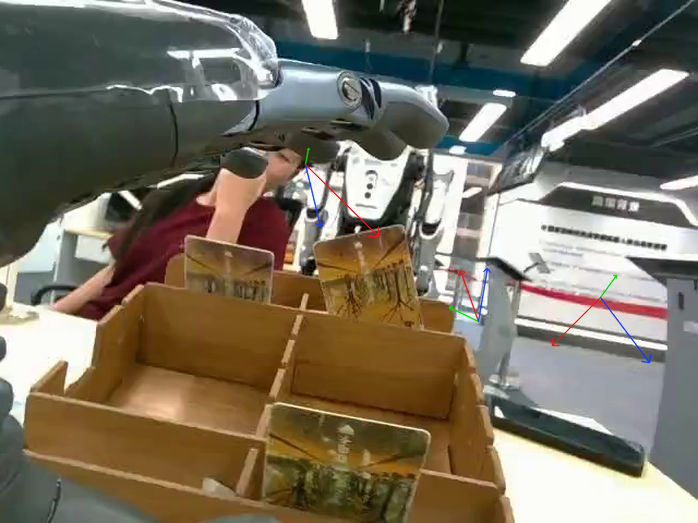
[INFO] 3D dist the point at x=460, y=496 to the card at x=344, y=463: 5.4 centimetres
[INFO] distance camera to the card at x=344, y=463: 16.4 centimetres
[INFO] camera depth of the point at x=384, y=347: 26.5 centimetres
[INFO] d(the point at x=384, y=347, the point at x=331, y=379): 3.6 centimetres
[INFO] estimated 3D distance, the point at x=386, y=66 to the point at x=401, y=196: 195.9 centimetres
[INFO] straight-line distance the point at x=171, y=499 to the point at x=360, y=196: 185.0 centimetres
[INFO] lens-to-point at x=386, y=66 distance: 353.9 centimetres
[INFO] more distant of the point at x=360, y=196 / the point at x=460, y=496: the point at x=360, y=196
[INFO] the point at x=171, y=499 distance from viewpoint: 15.7 centimetres
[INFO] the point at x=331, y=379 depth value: 27.0 centimetres
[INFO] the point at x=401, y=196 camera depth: 199.2 centimetres
